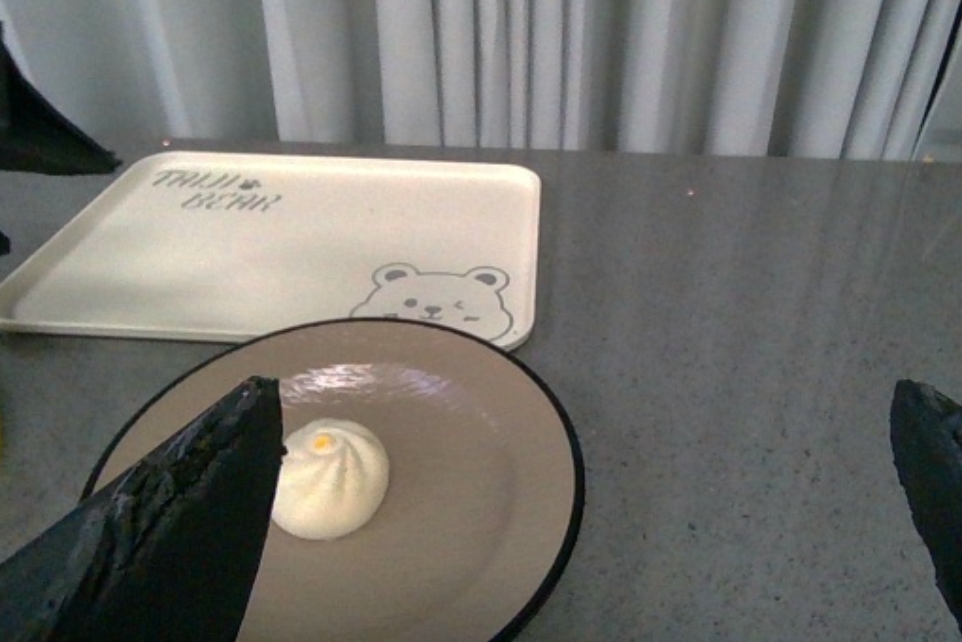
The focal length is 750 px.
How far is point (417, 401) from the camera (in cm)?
41.1
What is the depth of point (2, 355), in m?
0.467
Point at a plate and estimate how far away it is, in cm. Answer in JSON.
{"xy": [419, 593], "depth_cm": 32.0}
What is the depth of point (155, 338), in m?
0.484
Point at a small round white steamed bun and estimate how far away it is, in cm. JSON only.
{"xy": [331, 489], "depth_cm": 33.0}
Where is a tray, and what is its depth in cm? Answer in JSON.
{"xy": [204, 244], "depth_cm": 58.6}
